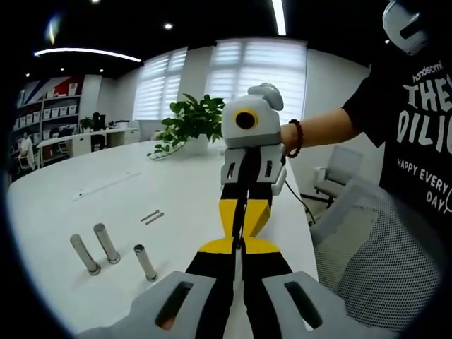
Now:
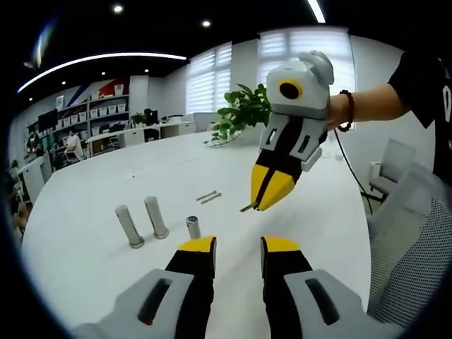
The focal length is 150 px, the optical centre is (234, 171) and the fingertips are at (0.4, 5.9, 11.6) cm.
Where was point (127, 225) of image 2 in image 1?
[82, 253]
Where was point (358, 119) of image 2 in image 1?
[307, 144]
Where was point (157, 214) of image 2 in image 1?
[107, 240]
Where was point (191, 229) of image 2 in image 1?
[140, 258]
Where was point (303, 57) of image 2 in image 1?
[254, 90]
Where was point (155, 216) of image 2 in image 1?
[105, 243]
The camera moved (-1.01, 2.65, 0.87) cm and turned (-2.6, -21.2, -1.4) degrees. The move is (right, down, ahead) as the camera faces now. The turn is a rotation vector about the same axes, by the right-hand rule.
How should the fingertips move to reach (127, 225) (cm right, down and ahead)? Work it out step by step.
In image 1: (82, 253)
Lens distortion: too large to triangulate
Estimated depth ≈ 15.3 cm
Right of the camera ≈ -14.5 cm
Down from the camera ≈ 7.3 cm
Offset = (right, down, depth) - fingertips = (-14.5, 7.3, 15.3) - (0.4, 5.9, 11.6) = (-14.9, 1.4, 3.7) cm
Would the fingertips close on that exact spot? no
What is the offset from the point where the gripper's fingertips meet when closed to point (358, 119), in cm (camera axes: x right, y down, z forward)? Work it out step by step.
In image 1: (307, 144)
Lens distortion: too large to triangulate
Estimated depth ≈ 18.4 cm
Right of the camera ≈ 21.7 cm
Down from the camera ≈ -9.1 cm
Offset = (right, down, depth) - fingertips = (21.7, -9.1, 18.4) - (0.4, 5.9, 11.6) = (21.3, -15.0, 6.8) cm
Would the fingertips close on that exact spot? no
